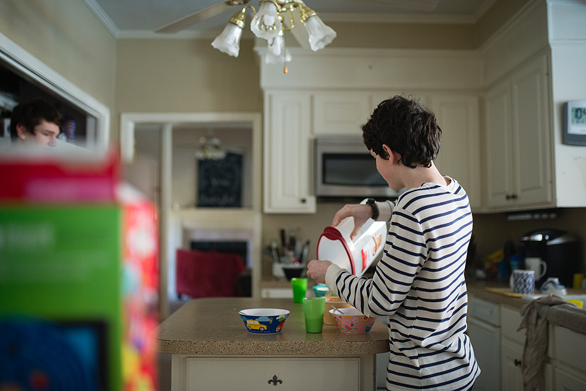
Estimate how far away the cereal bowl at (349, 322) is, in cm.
120.5
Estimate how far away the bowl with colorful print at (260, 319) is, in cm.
117.6
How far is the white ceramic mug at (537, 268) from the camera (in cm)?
237.5
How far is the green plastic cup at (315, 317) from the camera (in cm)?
118.6
